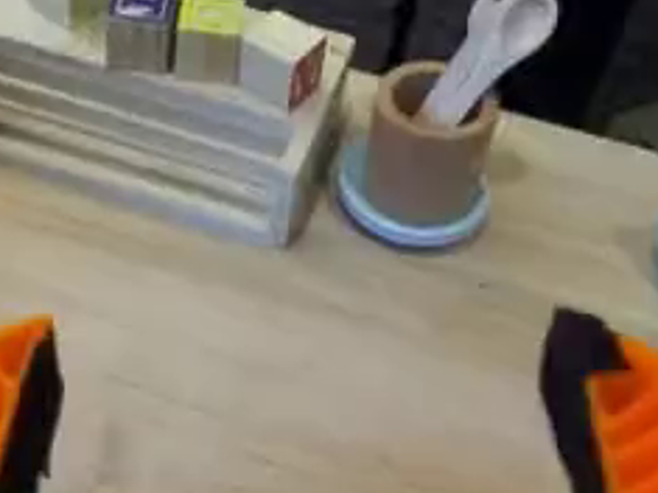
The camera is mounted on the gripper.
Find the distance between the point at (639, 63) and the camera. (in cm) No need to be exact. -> It's 201 centimeters away.
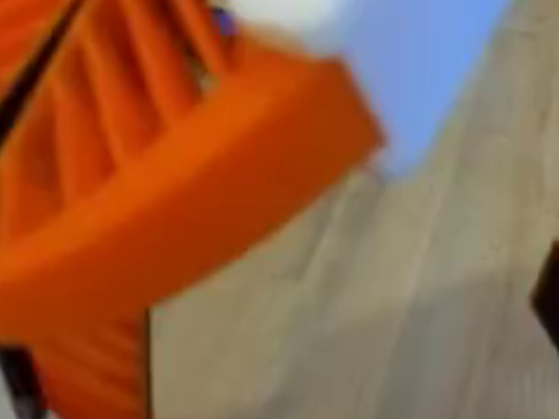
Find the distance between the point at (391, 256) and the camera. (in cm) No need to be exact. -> It's 48 centimeters away.
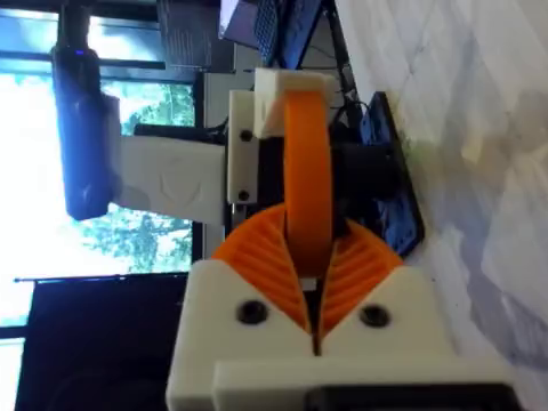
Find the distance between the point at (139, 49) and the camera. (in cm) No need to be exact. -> It's 299 centimeters away.
